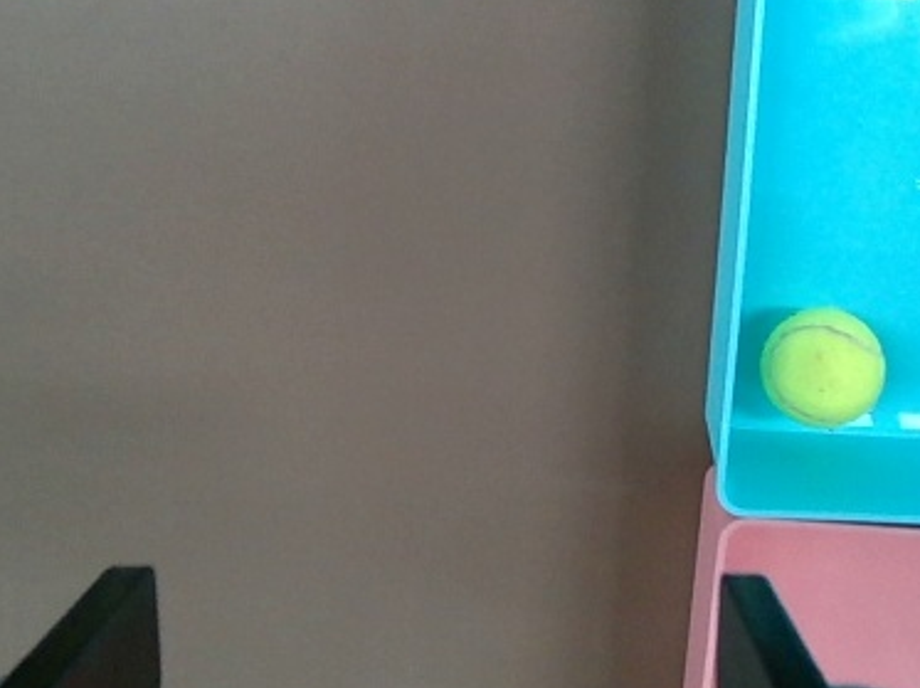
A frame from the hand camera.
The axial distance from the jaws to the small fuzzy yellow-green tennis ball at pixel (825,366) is 0.33 meters.
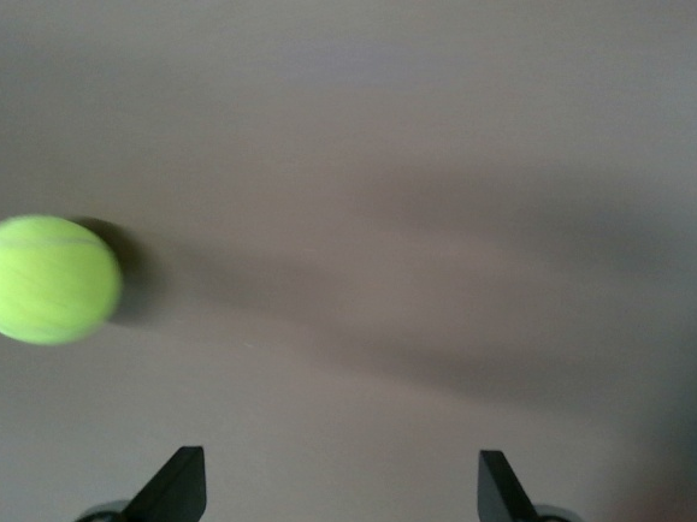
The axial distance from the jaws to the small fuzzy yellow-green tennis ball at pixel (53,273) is 0.07 meters.
